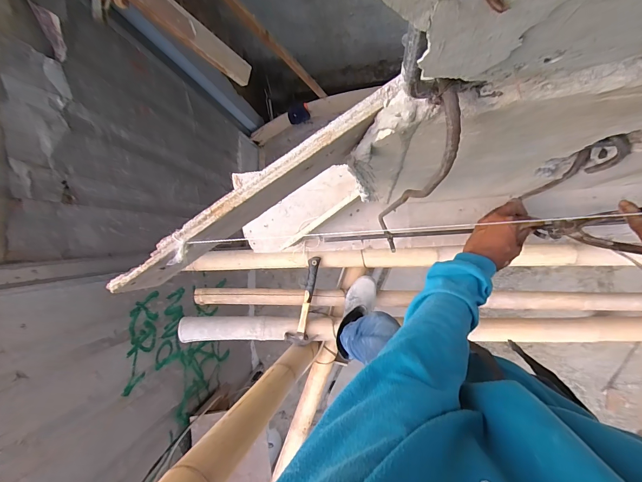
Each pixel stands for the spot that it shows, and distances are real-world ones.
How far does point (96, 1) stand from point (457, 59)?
1628mm

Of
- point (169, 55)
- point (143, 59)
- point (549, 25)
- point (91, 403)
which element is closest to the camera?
point (549, 25)

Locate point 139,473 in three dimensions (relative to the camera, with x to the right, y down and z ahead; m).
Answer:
(-0.722, 0.925, 1.307)

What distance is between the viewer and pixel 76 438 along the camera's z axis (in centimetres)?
105.3

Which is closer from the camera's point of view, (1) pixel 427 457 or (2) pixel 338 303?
(1) pixel 427 457

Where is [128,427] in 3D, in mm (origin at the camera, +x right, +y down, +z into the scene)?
(-773, 747, 1321)

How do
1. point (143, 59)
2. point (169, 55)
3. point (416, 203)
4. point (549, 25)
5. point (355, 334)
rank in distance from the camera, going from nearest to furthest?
point (549, 25)
point (416, 203)
point (355, 334)
point (143, 59)
point (169, 55)

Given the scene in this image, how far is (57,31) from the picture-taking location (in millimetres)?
1053

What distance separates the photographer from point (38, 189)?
1050 millimetres

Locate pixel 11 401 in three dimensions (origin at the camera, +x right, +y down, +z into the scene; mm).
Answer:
(-859, 443, 911)

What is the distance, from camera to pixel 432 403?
286mm

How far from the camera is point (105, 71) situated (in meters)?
1.331

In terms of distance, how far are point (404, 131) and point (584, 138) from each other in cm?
16.4

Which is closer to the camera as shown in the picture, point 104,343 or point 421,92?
point 421,92

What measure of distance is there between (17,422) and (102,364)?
0.294 metres

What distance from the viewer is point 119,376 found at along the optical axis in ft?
4.266

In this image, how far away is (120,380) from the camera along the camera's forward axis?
51.44 inches

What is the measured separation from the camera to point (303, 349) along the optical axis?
1200 mm

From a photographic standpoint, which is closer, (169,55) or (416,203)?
(416,203)

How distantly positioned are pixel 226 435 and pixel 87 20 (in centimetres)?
154.4

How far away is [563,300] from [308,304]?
92.3 centimetres

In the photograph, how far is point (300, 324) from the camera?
1.216 meters

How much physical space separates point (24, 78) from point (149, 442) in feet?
4.763
